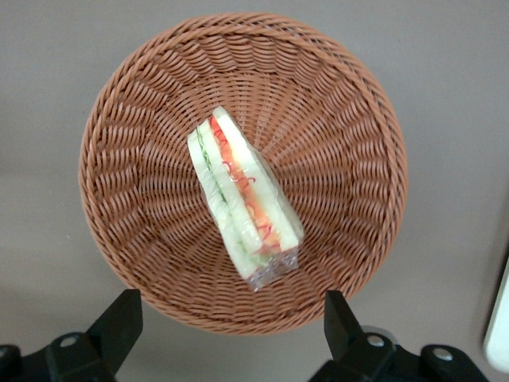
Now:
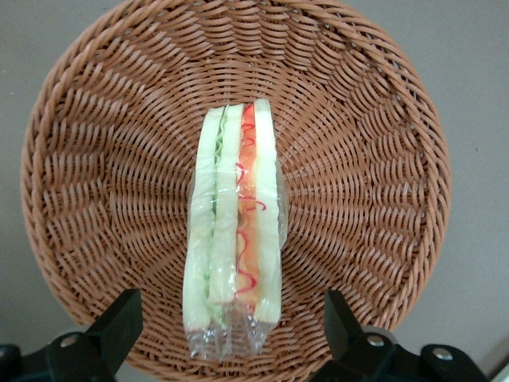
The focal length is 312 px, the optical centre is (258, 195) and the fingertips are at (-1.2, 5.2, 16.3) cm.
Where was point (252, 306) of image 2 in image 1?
[277, 243]
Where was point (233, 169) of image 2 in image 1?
[222, 167]
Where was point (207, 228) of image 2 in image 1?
[224, 213]
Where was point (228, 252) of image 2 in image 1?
[242, 219]
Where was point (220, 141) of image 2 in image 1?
[205, 154]
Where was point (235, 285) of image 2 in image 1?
[259, 236]
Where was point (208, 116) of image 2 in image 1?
[189, 140]
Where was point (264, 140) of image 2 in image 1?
[232, 135]
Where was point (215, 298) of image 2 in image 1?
[249, 250]
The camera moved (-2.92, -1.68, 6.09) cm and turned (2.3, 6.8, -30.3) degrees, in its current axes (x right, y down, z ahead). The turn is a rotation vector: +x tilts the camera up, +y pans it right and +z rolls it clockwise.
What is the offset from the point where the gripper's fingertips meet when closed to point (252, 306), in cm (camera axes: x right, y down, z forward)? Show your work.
Same point in image 1: (277, 243)
Lens distortion: small
Without the rotation = (277, 243) rotated by (-2.3, -6.8, 30.3) degrees = (211, 249)
Parallax in y = 249 - 306 = -57 px
Pixels from centre = 249 - 195 = 54 px
Depth = (focal length × move down - pixels from centre × move ahead) / parallax = (312 × (-1.68) - 54 × 6.09) / (-57) = (-524.16 - 328.86) / (-57) = -853.02 / (-57) = 15.0 cm
Right of the camera = (x - centre x) × depth / focal length = (252 - 258) × 15.0 / 312 = -0.3 cm
Down from the camera = (y - centre y) × depth / focal length = (306 - 195) × 15.0 / 312 = 5.3 cm
Offset = (right, down, depth) - fingertips = (-0.3, 5.3, 15.0) - (-1.2, 5.2, 16.3) = (0.9, 0.1, -1.3) cm
Would the fingertips close on that exact spot? yes
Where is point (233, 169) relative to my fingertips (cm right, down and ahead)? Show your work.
Same point in image 1: (222, 167)
Lens distortion: small
Without the rotation = (222, 167) rotated by (-2.3, -6.8, 30.3) degrees = (202, 154)
Parallax in x = 202 - 233 = -31 px
Pixels from centre = 202 - 258 = -56 px
Depth = (focal length × move right - pixels from centre × move ahead) / parallax = (312 × (-2.92) - (-56) × 6.09) / (-31) = (-911.04 - (-341.04)) / (-31) = -570 / (-31) = 18.4 cm
Right of the camera = (x - centre x) × depth / focal length = (233 - 258) × 18.4 / 312 = -1.5 cm
Down from the camera = (y - centre y) × depth / focal length = (169 - 195) × 18.4 / 312 = -1.5 cm
Offset = (right, down, depth) - fingertips = (-1.5, -1.5, 18.4) - (-1.2, 5.2, 16.3) = (-0.3, -6.7, 2.1) cm
Would the fingertips close on that exact spot? no
